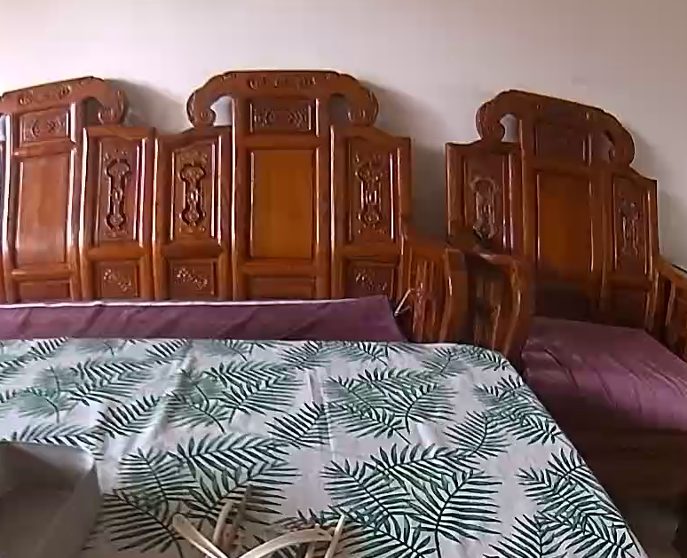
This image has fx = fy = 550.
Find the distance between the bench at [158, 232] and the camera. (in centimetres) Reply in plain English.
The estimated depth of the bench at [158, 232] from the camera is 146.6 centimetres.

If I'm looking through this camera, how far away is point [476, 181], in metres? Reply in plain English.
The camera sees point [476, 181] at a depth of 1.521 metres.

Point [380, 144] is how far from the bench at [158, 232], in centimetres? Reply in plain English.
Measured in 3D, the distance from the bench at [158, 232] to point [380, 144] is 66.0 centimetres.

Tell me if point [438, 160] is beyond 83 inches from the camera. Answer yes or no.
no

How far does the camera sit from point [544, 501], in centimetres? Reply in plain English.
In camera coordinates, point [544, 501] has a depth of 49.2 centimetres.

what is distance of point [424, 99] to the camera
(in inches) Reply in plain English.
Measured from the camera, point [424, 99] is 60.4 inches away.

